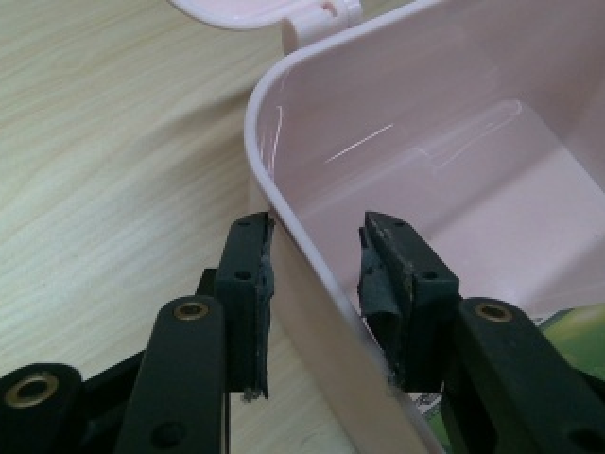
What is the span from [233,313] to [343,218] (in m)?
0.15

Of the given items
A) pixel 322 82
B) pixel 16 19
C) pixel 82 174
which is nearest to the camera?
pixel 322 82

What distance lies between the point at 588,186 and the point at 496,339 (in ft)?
0.79

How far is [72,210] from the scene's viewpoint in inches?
8.11

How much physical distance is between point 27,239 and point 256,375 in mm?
178

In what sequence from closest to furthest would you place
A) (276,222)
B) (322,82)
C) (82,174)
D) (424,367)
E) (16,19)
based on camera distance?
(424,367), (276,222), (322,82), (82,174), (16,19)

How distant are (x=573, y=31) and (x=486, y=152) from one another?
7.2 centimetres

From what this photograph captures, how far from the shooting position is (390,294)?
0.282 feet

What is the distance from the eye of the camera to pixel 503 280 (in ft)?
0.75

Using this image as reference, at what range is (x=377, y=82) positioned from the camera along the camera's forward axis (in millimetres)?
174

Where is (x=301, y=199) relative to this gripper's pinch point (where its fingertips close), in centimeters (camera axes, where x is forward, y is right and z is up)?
(10.9, -0.4, 2.2)

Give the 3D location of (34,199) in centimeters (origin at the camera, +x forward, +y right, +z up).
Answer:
(20.5, -13.9, 1.4)

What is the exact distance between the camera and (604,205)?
0.828 ft

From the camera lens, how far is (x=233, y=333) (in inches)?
3.01

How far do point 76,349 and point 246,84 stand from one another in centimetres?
17.0

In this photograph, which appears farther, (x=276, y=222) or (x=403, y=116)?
(x=403, y=116)

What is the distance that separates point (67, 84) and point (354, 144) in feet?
0.55

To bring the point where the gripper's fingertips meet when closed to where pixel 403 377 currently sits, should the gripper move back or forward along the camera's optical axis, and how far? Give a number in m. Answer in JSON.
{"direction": "back", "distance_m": 0.033}

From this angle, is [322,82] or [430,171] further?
[430,171]

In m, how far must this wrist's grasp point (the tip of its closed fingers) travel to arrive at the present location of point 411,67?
0.11

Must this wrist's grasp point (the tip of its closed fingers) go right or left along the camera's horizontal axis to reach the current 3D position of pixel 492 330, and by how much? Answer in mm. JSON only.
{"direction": "right", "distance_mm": 27}

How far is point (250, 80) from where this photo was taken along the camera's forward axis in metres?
0.24

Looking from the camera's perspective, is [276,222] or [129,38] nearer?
[276,222]

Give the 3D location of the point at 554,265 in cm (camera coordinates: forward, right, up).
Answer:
(23.6, 14.1, -2.2)

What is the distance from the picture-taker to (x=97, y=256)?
0.20m

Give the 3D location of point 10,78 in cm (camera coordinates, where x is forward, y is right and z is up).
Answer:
(22.3, -16.6, 8.4)

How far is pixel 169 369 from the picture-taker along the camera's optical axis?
0.06 metres
